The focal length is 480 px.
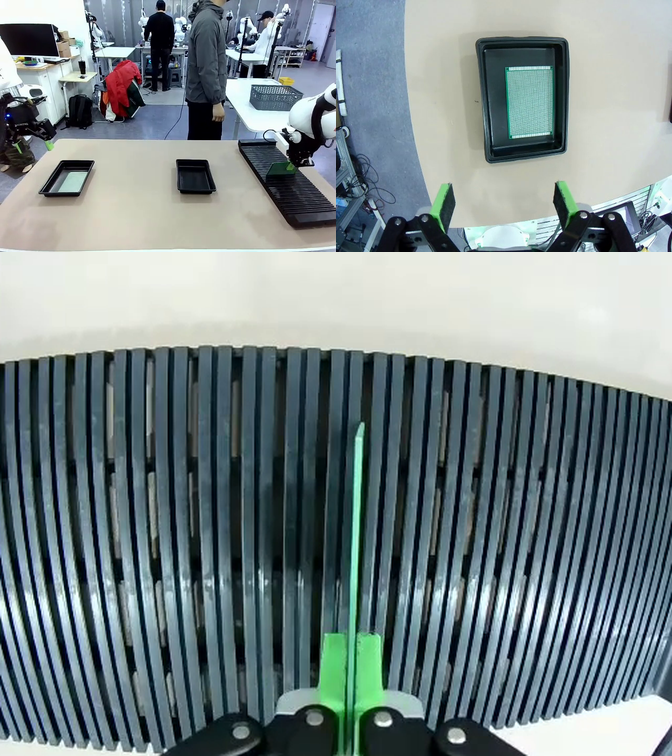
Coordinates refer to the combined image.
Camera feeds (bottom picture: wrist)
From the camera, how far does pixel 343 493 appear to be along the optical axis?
18.1 centimetres

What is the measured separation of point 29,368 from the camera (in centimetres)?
15.0

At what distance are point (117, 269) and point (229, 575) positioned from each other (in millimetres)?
134

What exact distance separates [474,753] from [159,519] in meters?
0.136

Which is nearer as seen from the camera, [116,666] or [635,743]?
[116,666]

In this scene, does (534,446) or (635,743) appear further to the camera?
(635,743)

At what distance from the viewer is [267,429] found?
0.557 feet

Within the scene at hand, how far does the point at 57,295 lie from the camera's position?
0.530ft

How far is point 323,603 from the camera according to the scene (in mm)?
190

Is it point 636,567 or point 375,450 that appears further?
point 636,567

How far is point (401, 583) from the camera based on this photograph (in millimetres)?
194

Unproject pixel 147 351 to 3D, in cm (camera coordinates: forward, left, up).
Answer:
(16.0, 6.9, 5.7)

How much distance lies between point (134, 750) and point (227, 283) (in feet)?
0.742

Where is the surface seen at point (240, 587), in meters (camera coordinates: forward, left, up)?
(0.187, 0.039, -0.033)

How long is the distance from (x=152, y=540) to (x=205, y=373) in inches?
2.64

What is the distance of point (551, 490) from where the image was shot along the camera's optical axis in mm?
195

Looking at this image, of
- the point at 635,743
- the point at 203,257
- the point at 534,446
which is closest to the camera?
the point at 203,257

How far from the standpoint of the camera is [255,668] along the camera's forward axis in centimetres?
19.2

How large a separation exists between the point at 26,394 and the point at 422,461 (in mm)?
157

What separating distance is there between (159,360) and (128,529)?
6.4 cm

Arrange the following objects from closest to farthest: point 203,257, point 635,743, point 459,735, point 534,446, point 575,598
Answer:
1. point 459,735
2. point 203,257
3. point 534,446
4. point 575,598
5. point 635,743

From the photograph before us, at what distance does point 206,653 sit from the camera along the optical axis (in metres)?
0.188

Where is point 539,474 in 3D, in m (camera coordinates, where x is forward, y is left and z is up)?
(0.196, -0.089, 0.014)
